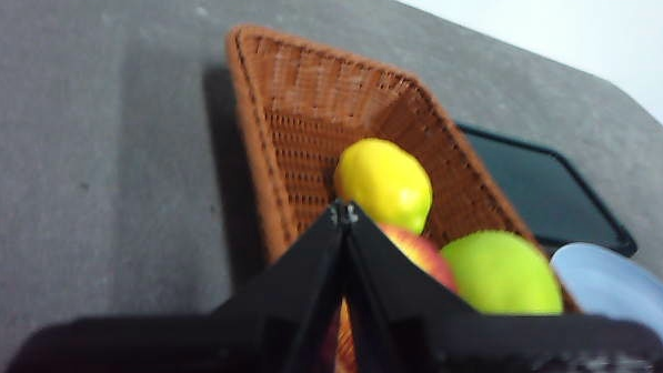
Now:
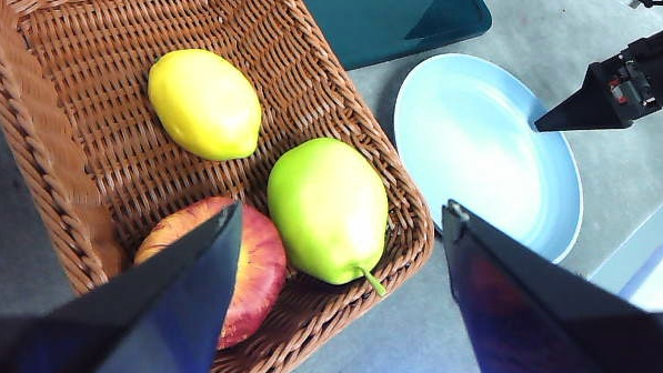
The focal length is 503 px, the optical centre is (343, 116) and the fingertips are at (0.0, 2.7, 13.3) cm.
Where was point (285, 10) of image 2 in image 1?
[453, 146]
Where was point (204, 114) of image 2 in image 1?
[388, 179]
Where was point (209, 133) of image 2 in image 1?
[388, 197]
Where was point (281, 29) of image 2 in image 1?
[447, 162]
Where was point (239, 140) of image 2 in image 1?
[412, 213]
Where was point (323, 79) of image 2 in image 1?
[486, 201]
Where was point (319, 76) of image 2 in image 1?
[482, 198]
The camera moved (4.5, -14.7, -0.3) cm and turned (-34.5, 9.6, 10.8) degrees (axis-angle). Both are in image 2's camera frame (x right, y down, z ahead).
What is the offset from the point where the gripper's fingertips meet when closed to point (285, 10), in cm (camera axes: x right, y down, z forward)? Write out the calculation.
Same point in image 1: (453, 146)
Lens distortion: small
Without the rotation = (453, 146) rotated by (34.5, -9.6, -10.8) degrees = (348, -200)
Parallax in y = -200 − 10 = -210 px
Pixels from centre = -200 − 116 = -316 px
Depth = (focal length × move down − pixels from centre × move ahead) / parallax = (503 × (-14.7) − (-316) × (-0.3)) / (-210) = (-7394.1 − 94.8) / (-210) = -7488.9 / (-210) = 35.7 cm
Right of the camera = (x − centre x) × depth / focal length = (285 − 343) × 35.7 / 503 = -4.1 cm
Down from the camera = (y − centre y) × depth / focal length = (10 − 116) × 35.7 / 503 = -7.5 cm
Offset = (right, down, depth) − fingertips = (-4.1, -7.5, 35.7) − (0.0, 2.7, 13.3) = (-4.1, -10.2, 22.4) cm
Is that point where the fingertips would close? no
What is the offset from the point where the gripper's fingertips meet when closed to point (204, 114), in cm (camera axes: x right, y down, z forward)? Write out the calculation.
Same point in image 1: (388, 179)
Lens distortion: small
Without the rotation = (388, 179) rotated by (34.5, -9.6, -10.8) degrees = (282, -145)
Parallax in y = -145 − 114 = -259 px
Pixels from centre = -145 − 116 = -261 px
Depth = (focal length × move down − pixels from centre × move ahead) / parallax = (503 × (-14.7) − (-261) × (-0.3)) / (-259) = (-7394.1 − 78.3) / (-259) = -7472.4 / (-259) = 28.9 cm
Right of the camera = (x − centre x) × depth / focal length = (204 − 343) × 28.9 / 503 = -8.0 cm
Down from the camera = (y − centre y) × depth / focal length = (114 − 116) × 28.9 / 503 = -0.1 cm
Offset = (right, down, depth) − fingertips = (-8.0, -0.1, 28.9) − (0.0, 2.7, 13.3) = (-8.0, -2.8, 15.6) cm
Is that point where the fingertips would close? no
